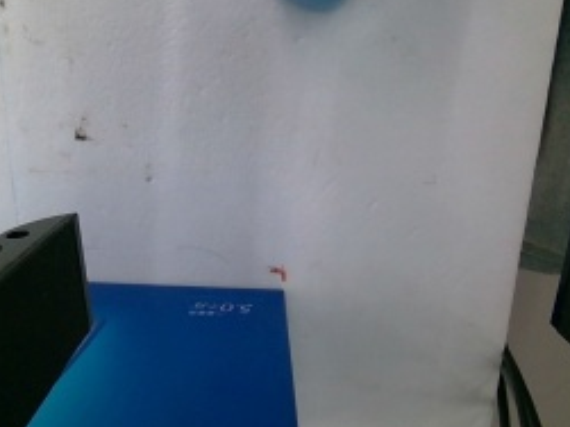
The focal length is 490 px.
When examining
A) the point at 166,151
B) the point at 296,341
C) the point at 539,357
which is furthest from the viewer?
the point at 539,357

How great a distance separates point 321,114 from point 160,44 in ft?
0.306

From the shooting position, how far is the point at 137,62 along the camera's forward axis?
0.855 feet

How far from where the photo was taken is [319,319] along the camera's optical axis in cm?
30.1

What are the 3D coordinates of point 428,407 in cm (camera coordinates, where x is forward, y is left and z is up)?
(32.0, -9.3, -12.7)

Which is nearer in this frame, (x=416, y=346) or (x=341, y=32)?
(x=341, y=32)

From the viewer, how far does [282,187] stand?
0.281 m

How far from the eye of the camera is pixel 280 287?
29.5 centimetres

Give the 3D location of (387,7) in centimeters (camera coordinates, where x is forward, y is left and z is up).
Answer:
(26.0, -5.3, 10.8)

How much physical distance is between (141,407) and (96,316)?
82 mm

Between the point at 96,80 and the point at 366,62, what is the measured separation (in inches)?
5.70

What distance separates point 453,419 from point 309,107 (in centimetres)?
22.3

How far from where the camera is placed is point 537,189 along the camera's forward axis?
1.212ft

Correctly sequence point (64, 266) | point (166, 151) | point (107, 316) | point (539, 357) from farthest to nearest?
1. point (539, 357)
2. point (166, 151)
3. point (107, 316)
4. point (64, 266)

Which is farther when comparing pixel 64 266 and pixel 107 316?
pixel 107 316

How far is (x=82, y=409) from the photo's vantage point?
17.8 cm

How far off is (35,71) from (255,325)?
0.177 m

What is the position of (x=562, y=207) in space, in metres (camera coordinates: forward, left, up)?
(0.369, -0.206, 0.004)

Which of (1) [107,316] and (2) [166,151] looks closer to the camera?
(1) [107,316]

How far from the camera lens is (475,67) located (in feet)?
0.885

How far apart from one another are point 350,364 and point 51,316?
252 mm

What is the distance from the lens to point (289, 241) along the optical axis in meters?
0.289

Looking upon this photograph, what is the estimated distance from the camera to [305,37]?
262 mm
